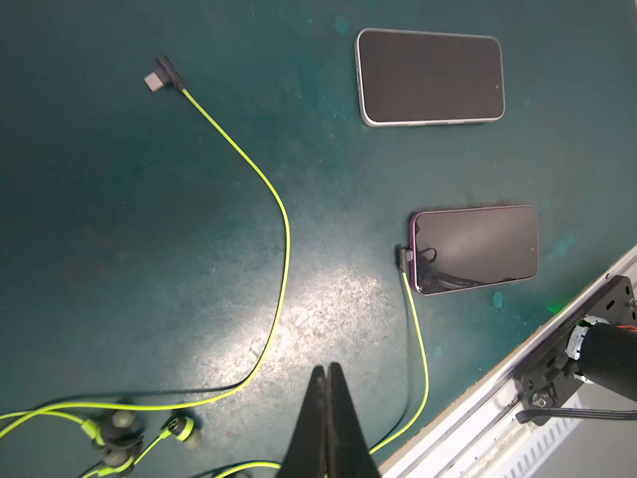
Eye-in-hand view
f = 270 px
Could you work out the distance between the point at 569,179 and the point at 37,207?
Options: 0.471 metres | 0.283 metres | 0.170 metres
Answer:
0.471 metres
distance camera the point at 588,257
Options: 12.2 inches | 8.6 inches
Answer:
12.2 inches
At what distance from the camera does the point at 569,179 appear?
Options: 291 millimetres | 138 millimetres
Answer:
291 millimetres
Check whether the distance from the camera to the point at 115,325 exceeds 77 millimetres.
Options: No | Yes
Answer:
Yes
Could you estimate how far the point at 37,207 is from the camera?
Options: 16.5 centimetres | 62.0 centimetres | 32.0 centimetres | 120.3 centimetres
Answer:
16.5 centimetres
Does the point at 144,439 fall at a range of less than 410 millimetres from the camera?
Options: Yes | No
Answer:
Yes
